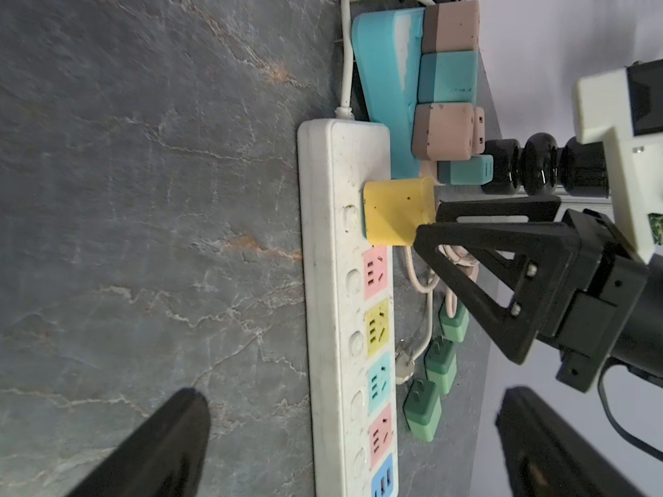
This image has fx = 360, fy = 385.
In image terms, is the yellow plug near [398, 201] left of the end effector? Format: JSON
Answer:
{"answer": false}
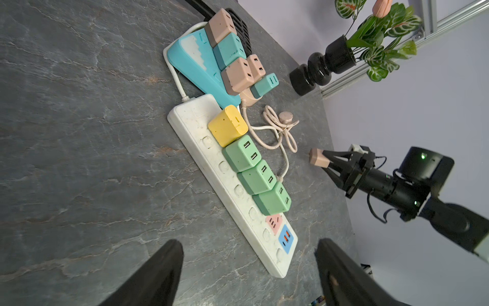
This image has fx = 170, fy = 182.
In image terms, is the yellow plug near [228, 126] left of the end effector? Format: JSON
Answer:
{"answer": true}
